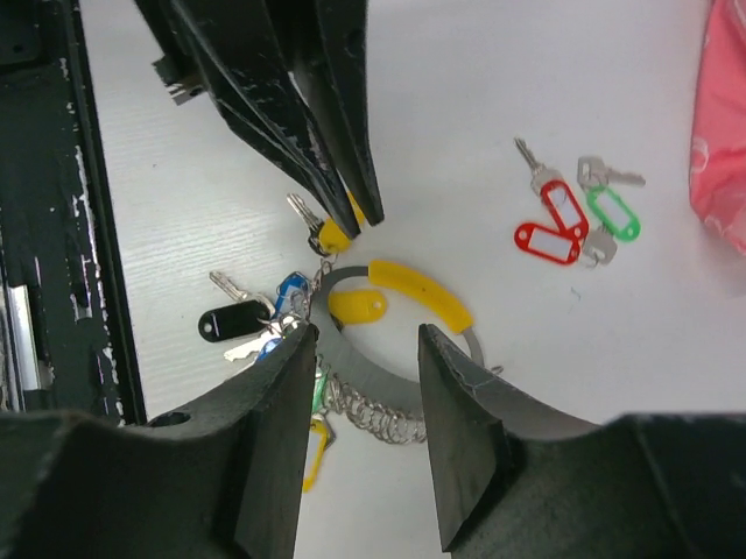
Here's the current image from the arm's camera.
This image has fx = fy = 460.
The black-tagged key at pixel column 234, row 320 on the left side of the tool? Not visible? Then just say "none".
yes

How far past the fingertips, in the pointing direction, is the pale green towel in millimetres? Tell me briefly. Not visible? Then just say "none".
none

